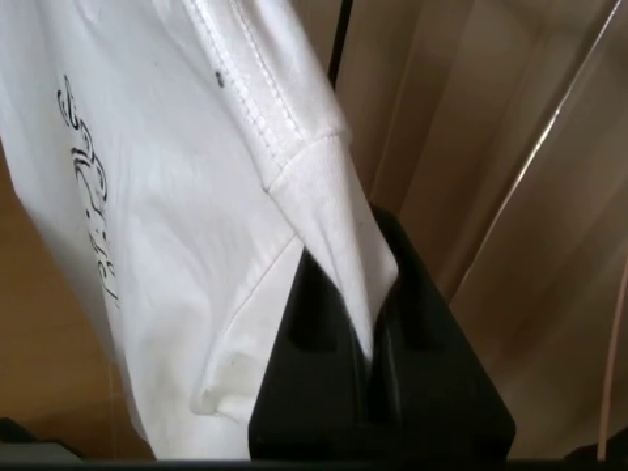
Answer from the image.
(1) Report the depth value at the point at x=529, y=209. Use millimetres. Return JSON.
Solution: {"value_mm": 725}
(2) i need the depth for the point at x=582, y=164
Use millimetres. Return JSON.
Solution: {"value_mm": 608}
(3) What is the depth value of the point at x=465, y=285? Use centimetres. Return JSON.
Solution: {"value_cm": 94.7}
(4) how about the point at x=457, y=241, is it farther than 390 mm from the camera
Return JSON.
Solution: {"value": true}
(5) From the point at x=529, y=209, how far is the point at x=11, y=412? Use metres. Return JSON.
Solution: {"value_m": 1.261}
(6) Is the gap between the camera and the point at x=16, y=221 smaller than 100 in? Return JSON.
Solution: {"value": true}
